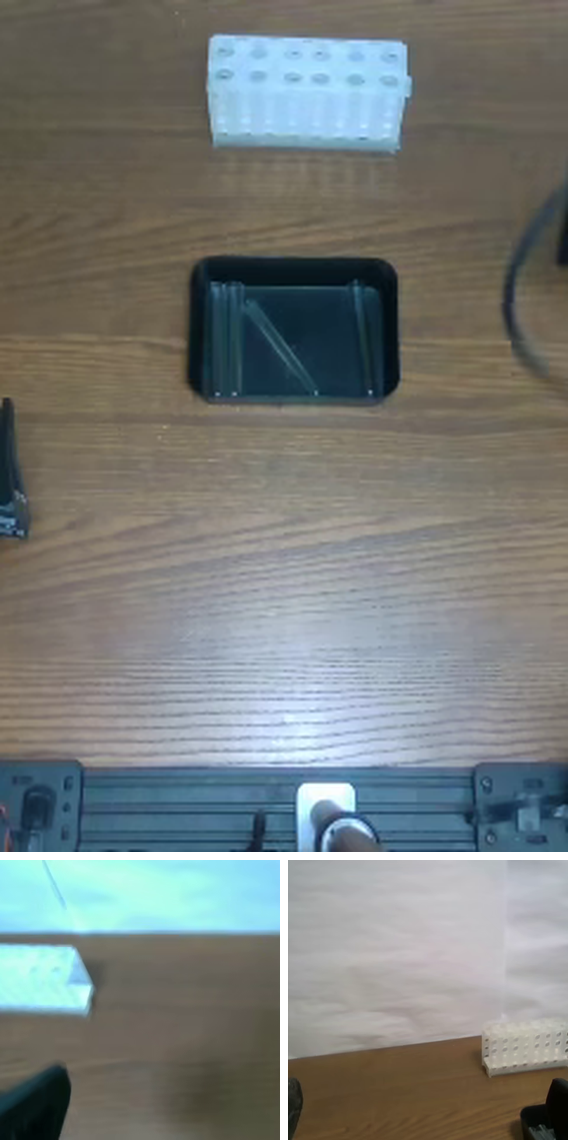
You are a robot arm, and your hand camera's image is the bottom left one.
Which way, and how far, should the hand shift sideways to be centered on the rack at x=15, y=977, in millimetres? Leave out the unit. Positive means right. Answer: -218
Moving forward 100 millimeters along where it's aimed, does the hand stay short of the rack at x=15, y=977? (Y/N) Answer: Y
